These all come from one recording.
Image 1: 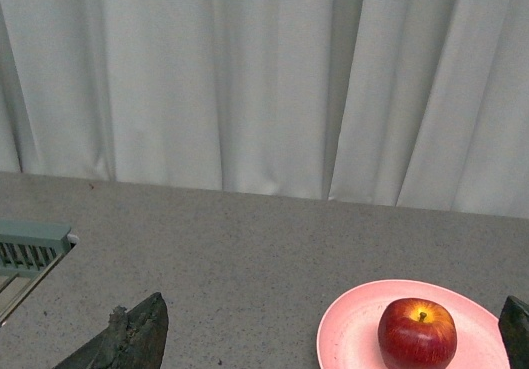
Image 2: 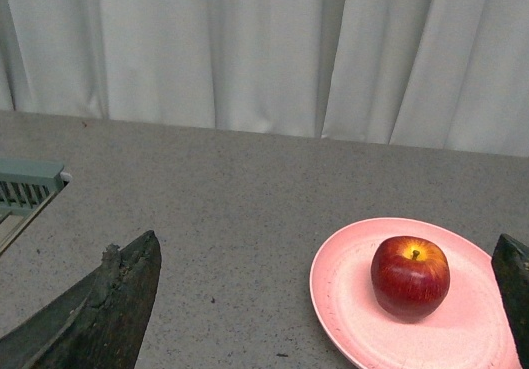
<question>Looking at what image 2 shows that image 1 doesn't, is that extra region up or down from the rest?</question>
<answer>Down</answer>
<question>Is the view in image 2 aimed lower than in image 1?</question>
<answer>Yes</answer>
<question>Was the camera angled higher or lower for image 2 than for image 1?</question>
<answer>Lower</answer>
